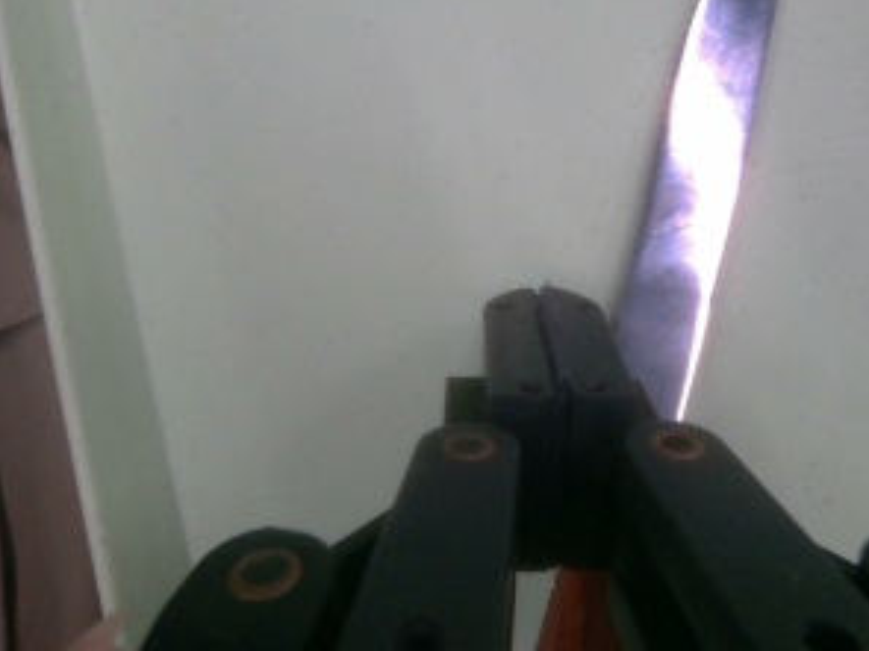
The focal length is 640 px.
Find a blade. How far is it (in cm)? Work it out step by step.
Location: (696, 166)
Edge pixels: (656, 165), (736, 183)
Size in pixels = √((736 - 656)² + (183 - 165)²) = 82 px
Physical size ≈ 1.4 cm
Distance from the camera = focal length × physical size / size in pixels = 640 × 1.4 / 82 = 10.9 cm
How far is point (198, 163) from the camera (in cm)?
12.4
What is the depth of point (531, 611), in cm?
9.2
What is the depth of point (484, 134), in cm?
11.7
